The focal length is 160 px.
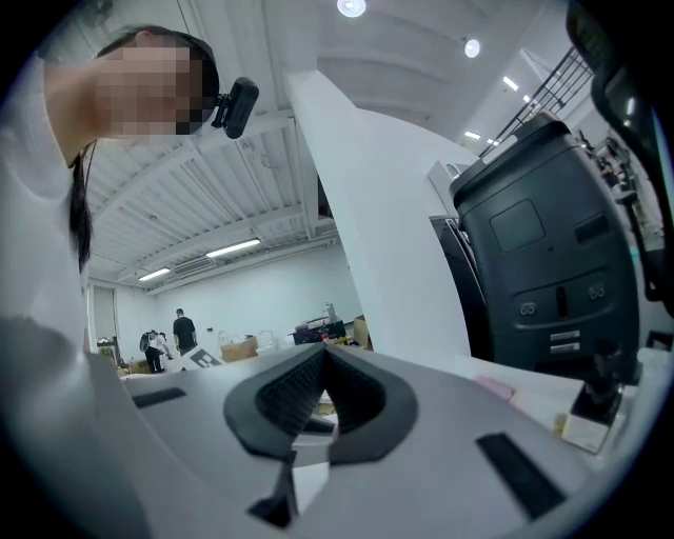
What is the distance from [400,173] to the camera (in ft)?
1.495

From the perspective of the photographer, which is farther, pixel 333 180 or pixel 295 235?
pixel 295 235

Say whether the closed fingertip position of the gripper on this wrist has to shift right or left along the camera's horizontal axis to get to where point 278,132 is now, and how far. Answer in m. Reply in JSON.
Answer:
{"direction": "left", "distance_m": 0.564}

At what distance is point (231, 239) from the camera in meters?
2.965

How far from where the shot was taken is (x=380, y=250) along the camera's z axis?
1.298ft

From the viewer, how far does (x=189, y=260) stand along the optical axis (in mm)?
3047

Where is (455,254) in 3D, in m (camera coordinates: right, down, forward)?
(0.671, -0.078, 0.727)

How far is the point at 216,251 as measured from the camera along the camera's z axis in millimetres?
2722

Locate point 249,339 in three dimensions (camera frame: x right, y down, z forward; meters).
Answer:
(-1.897, 1.646, 3.279)

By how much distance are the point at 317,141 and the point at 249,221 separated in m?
2.488

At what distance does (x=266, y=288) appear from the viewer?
3.549 m

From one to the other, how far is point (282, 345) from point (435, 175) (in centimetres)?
409.8

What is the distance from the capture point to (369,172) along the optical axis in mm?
446

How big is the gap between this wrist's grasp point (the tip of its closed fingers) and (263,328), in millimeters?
3852

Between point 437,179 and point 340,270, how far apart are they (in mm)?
2692

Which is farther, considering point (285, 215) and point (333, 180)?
point (285, 215)

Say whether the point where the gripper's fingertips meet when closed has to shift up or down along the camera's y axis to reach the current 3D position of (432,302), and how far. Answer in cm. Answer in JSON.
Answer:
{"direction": "down", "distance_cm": 3.7}

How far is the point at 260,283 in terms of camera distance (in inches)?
140.23

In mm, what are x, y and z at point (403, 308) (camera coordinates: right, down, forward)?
(181, 100, 367)

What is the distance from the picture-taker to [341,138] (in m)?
0.478

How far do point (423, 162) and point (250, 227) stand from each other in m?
2.885

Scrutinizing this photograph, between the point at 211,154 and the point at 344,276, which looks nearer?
the point at 211,154

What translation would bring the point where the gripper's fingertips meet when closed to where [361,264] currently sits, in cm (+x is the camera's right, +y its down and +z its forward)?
(9.2, -6.4, 32.8)

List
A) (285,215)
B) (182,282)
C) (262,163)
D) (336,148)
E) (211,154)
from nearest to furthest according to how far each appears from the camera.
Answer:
(336,148), (211,154), (262,163), (285,215), (182,282)

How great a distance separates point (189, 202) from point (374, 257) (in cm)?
275.3

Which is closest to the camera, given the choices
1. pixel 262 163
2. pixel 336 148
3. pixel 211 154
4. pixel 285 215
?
pixel 336 148

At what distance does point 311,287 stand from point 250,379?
11.831ft
